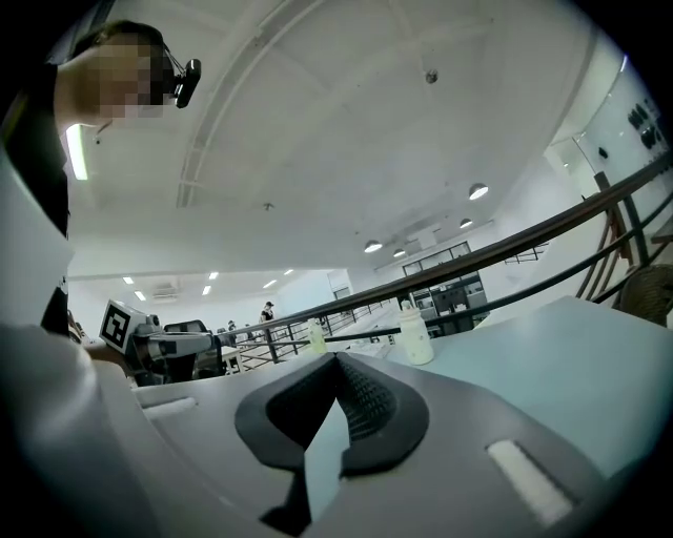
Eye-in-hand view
How far does the surface at x=392, y=288 lie from the point of view of this shot?
[A] 0.7m
[B] 1.2m
A
does the surface at x=249, y=160 exceed 1.3m in distance from the camera
[A] No
[B] Yes
B
What's the spatial distance between the surface at x=219, y=216 and the surface at x=391, y=183?
[A] 2.0m
[B] 4.3m
B
